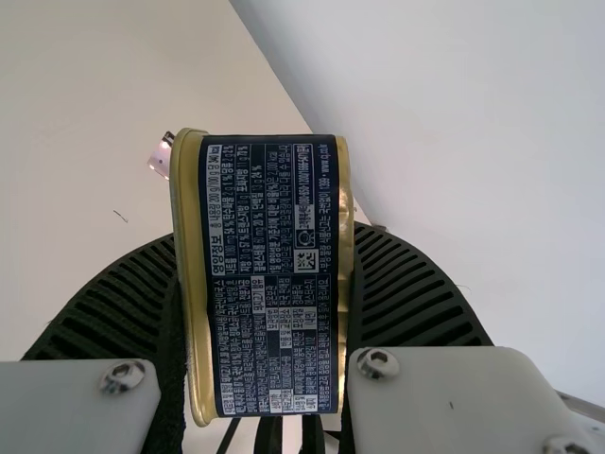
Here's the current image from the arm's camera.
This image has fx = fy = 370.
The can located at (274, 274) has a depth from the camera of 10.1 centimetres.
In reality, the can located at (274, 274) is 4.7 centimetres wide.
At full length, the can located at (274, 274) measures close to 8.1 centimetres.
